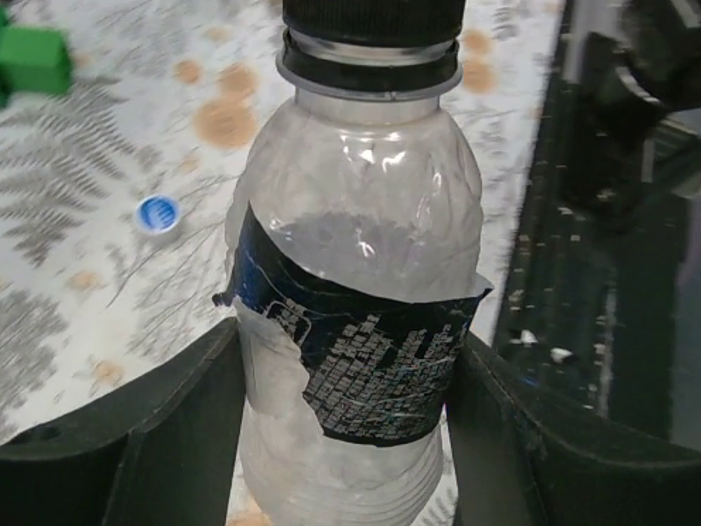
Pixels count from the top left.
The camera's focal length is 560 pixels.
the spot at pixel x=598, y=423 z-depth	8 centimetres
lens-to-spot at pixel x=273, y=276 distance	10 centimetres
real distance the spot at pixel x=334, y=103 to the spot at pixel x=652, y=245	44 centimetres
range to the spot at pixel x=334, y=103	9 centimetres
the spot at pixel x=652, y=245 z-depth	45 centimetres
